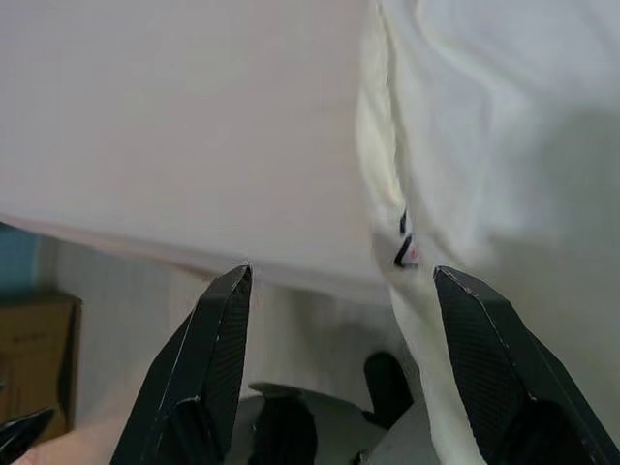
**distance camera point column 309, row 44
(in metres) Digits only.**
0.282

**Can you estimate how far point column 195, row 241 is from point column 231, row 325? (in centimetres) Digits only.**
23.7

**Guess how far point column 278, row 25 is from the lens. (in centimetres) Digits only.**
30.3

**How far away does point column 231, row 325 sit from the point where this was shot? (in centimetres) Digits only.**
8.9

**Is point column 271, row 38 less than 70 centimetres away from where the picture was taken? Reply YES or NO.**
YES

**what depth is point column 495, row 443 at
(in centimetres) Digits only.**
7.9

